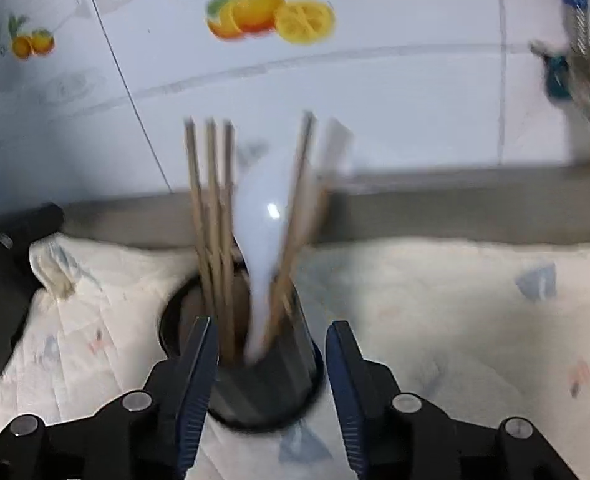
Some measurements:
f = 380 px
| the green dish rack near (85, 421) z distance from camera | green dish rack not visible |
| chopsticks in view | yes |
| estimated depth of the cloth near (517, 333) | 299mm |
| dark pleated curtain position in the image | no dark pleated curtain in view |
